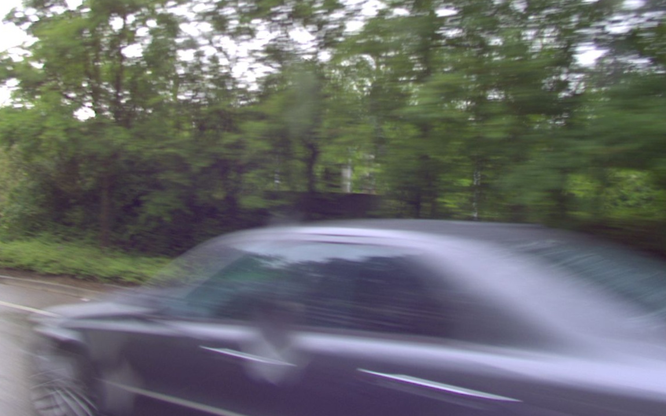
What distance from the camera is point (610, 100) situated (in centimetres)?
698

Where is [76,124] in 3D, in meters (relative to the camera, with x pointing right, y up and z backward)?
(-4.30, 1.36, -9.19)

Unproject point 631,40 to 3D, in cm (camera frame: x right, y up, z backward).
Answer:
(327, 182, -693)

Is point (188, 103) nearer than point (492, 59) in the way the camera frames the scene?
No

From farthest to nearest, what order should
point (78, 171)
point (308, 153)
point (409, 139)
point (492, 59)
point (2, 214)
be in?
point (2, 214)
point (78, 171)
point (308, 153)
point (409, 139)
point (492, 59)

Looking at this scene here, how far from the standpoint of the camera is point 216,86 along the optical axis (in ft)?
38.6

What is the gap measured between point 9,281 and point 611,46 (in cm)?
1059

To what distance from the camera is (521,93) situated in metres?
7.04

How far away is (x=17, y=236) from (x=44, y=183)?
5.66 ft

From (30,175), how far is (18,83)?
3.00 metres

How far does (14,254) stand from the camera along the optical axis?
1143 centimetres

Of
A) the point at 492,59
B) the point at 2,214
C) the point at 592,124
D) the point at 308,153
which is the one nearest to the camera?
the point at 492,59

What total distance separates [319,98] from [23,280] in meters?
6.76

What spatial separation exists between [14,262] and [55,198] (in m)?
3.43

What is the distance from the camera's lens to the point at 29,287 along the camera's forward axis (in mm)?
9864

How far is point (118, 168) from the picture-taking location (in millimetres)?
10846

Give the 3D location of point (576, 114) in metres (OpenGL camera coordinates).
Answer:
(2.94, 1.12, -7.57)

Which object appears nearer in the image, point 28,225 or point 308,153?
point 308,153

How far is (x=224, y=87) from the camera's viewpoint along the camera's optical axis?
9848mm

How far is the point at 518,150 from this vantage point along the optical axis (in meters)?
7.14

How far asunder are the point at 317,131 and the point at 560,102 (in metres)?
3.53

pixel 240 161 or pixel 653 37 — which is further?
pixel 240 161

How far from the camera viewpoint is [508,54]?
615 centimetres
